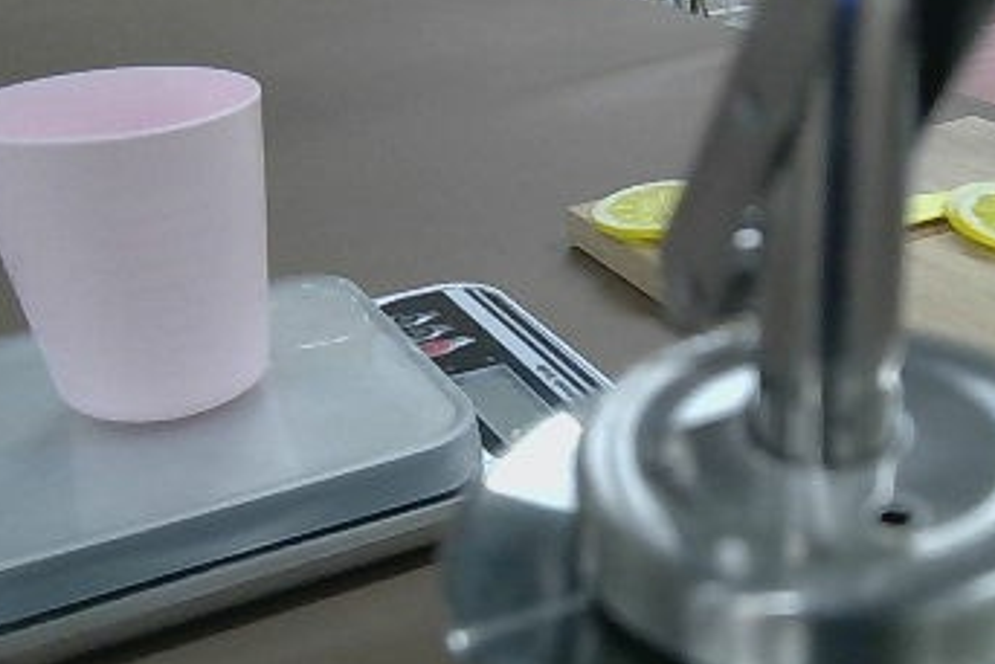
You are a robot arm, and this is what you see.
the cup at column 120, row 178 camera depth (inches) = 13
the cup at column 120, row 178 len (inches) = 4
